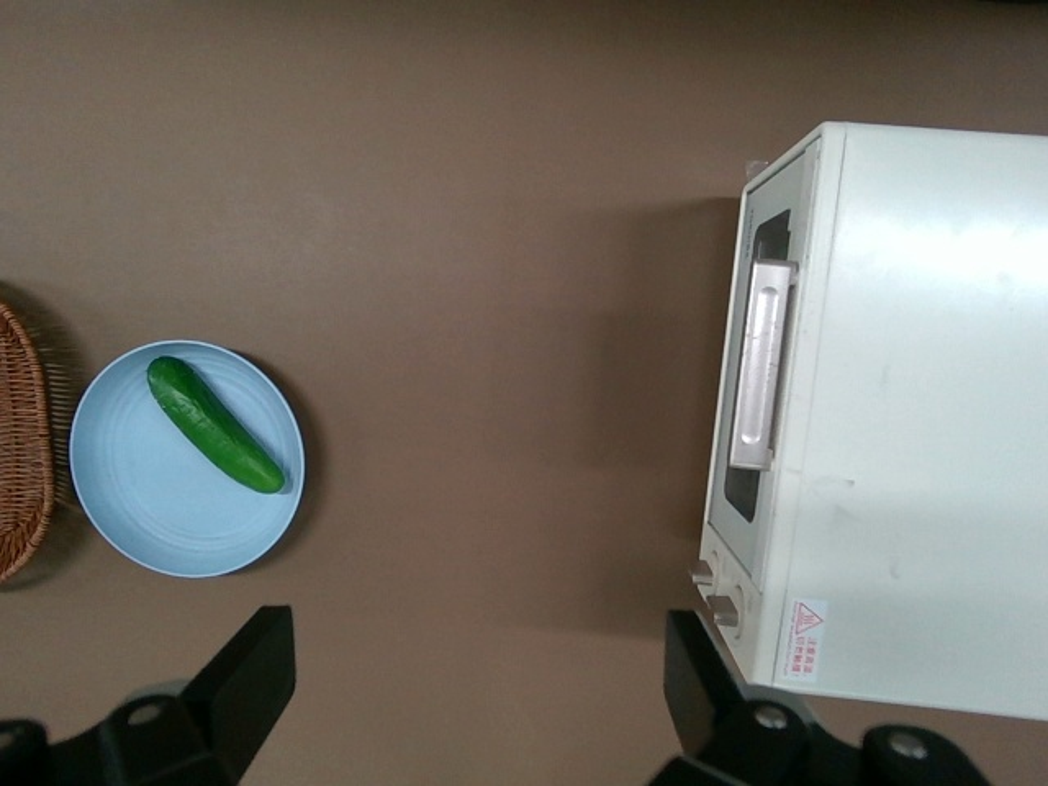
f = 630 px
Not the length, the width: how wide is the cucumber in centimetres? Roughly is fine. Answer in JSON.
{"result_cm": 4}
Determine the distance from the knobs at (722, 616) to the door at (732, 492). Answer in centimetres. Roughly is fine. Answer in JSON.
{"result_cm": 9}
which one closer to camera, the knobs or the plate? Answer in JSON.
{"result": "knobs"}
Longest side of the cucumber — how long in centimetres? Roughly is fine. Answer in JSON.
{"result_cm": 16}
